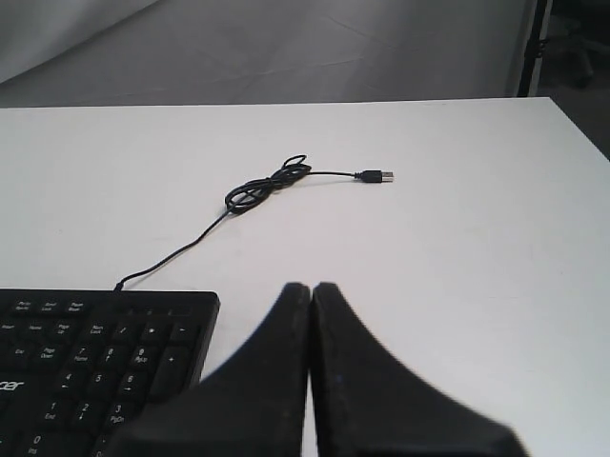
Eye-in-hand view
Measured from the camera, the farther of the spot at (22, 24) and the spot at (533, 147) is the spot at (22, 24).
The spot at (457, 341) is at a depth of thirty-three centimetres.
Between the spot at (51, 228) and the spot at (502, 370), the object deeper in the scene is the spot at (51, 228).
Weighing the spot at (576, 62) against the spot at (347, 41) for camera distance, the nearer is the spot at (347, 41).
